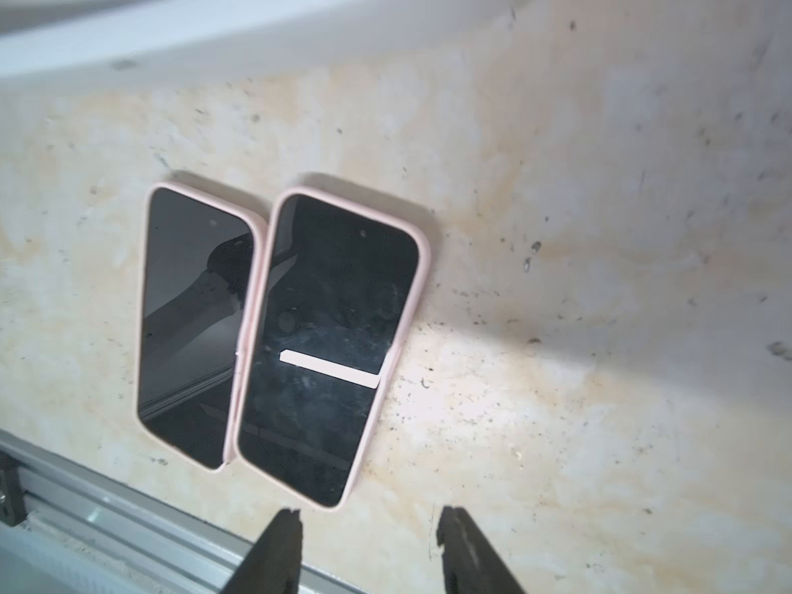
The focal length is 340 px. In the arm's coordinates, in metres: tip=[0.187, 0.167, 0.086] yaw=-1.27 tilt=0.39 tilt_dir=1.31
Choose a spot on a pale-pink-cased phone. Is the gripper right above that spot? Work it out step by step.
Pale-pink-cased phone: pixel (355, 208)
Going straight down, the gripper lands at: (424, 395)
Offset right in the image ~ -0.030 m
Offset up in the image ~ 0.078 m
Image right, in the arm's axes = (cos(yaw), sin(yaw)) = (cos(-1.27), sin(-1.27)) = (0.296, -0.955)
Image up, in the arm's axes = (-sin(yaw), cos(yaw)) = (0.955, 0.296)
Move = offset right * image right + offset up * image up = -0.030 * (0.296, -0.955) + 0.078 * (0.955, 0.296) = (0.066, 0.052) m
Goal = tip + move = (0.187, 0.167) + (0.066, 0.052) = (0.253, 0.219) m
Length of the move = sqrt(0.066**2 + 0.052**2) = 0.084 m
Lined up (within 0.02 m)? 0.084 >= 0.02, so no
